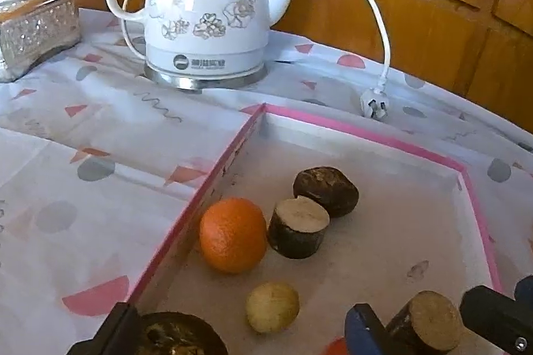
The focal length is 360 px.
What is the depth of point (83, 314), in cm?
16.8
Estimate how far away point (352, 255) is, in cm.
21.5
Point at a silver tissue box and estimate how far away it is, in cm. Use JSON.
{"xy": [19, 42], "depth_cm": 36.9}
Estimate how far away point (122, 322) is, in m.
0.096
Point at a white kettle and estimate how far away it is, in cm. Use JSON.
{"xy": [210, 11], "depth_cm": 31.8}
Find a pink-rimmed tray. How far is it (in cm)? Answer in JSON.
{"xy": [365, 140], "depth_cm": 28.3}
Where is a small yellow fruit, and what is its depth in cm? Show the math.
Location: (272, 308)
Edges: (244, 308), (299, 308)
Size in pixels = 299 - 244 = 55 px
True size: about 2.6 cm
Distance = focal length * true size / size in pixels = 360 * 2.6 / 55 = 17.0 cm
